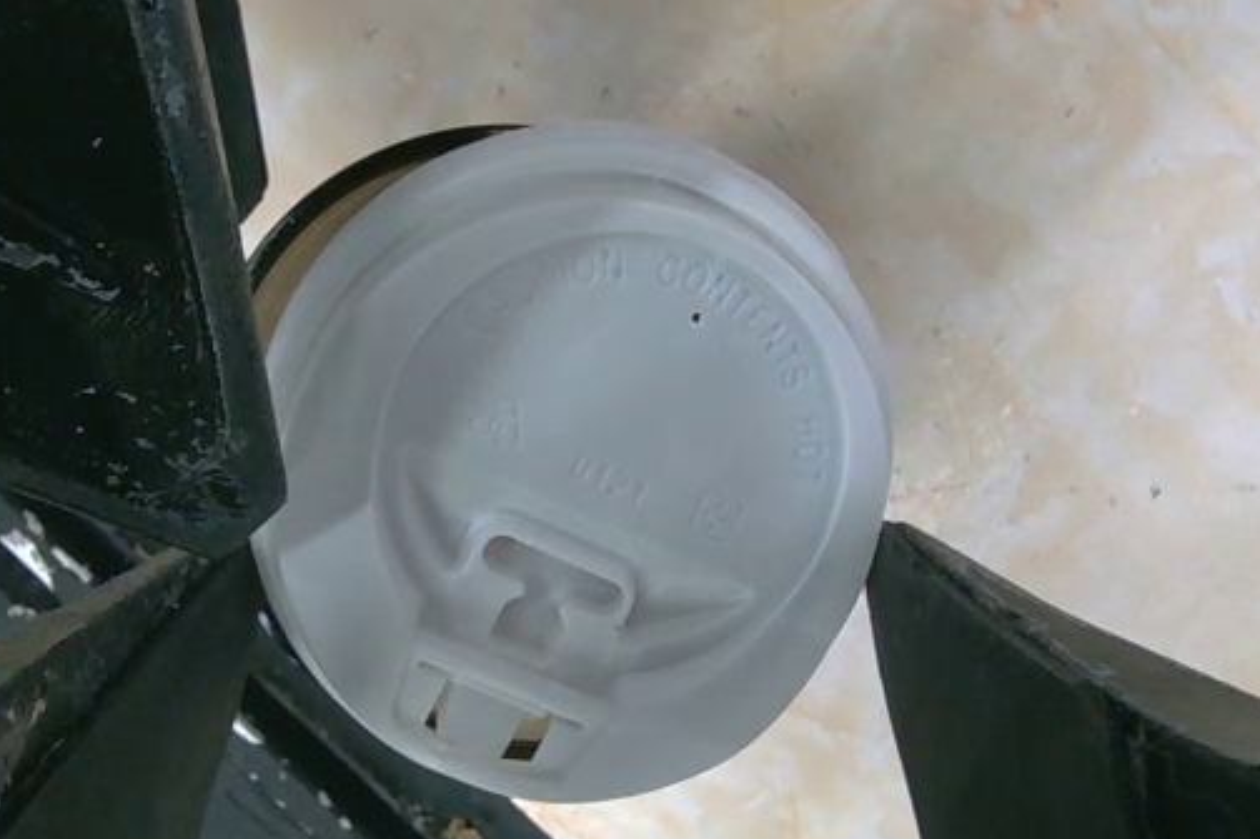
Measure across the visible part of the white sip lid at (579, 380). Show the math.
Physical span ≈ 8.5 cm
Edges: (552, 800), (596, 123)
Span in the image = √((596 - 552)² + (800 - 123)²) = 678 px
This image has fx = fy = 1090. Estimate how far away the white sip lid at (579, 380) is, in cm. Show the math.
Distance from the camera = focal length × physical span / span in the image = 1090 × 8.5 / 678 = 13.7 cm
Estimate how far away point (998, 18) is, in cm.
21.5
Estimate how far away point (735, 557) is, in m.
0.135
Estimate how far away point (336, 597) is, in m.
0.134
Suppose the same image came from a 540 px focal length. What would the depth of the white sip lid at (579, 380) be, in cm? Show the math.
Distance from the camera = focal length × physical span / span in the image = 540 × 8.5 / 678 = 6.8 cm
